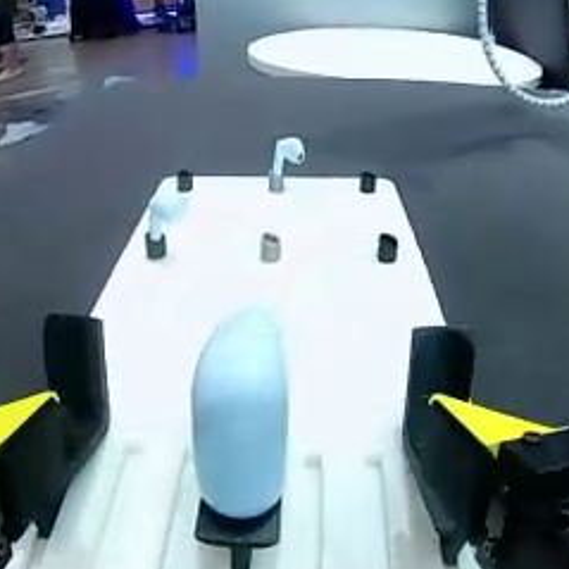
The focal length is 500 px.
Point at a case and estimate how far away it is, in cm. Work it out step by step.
Position in the image: (241, 408)
Opposite edges: (191, 411), (289, 411)
Apparent size = 289 - 191 = 98 px
Actual size: about 2.2 cm
Depth = focal length * actual size / apparent size = 500 * 2.2 / 98 = 11.2 cm
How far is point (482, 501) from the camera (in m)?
0.071
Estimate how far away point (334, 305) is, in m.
0.214
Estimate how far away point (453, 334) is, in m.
0.135
